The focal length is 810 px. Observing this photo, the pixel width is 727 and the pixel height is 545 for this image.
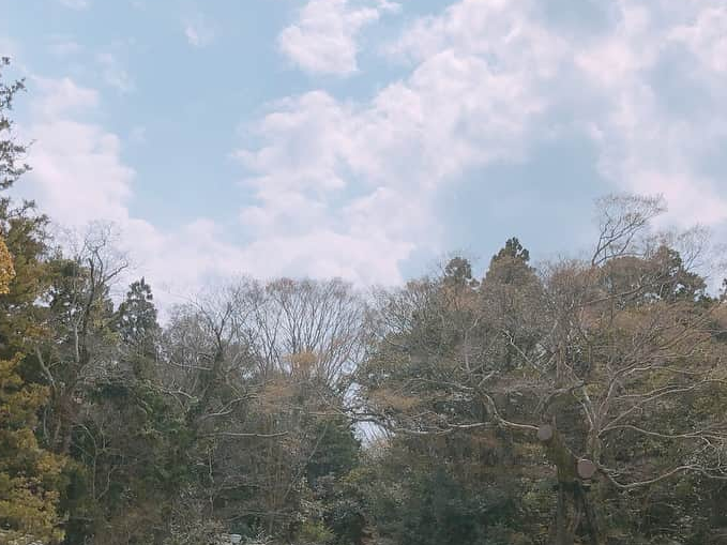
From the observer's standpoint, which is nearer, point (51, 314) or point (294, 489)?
point (51, 314)

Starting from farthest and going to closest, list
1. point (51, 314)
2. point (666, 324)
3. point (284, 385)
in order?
point (284, 385) → point (51, 314) → point (666, 324)

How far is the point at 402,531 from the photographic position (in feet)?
89.6

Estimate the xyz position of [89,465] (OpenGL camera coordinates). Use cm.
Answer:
(-999, -702, -2890)

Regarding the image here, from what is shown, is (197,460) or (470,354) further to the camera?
(197,460)

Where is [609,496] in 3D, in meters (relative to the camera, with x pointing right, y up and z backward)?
(8.35, -7.59, -26.83)

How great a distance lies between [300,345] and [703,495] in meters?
18.7

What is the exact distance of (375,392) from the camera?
2797cm

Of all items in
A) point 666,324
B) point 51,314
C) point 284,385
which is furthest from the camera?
point 284,385

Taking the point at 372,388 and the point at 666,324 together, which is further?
the point at 372,388

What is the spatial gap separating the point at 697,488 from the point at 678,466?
5.37 ft

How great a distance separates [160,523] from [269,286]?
13.0m

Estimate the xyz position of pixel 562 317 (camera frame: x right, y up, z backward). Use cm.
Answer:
(581, -132, -2348)

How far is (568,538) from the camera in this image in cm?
2381

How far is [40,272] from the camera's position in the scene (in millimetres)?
18727

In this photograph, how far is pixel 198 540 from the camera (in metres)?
29.4

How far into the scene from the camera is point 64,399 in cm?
2798

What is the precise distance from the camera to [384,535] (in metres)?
31.5

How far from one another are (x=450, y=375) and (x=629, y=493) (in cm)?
757

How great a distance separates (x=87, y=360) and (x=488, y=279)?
1459 centimetres

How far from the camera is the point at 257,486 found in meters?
35.8

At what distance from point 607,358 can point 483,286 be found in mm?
5111

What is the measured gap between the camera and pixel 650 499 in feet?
87.4
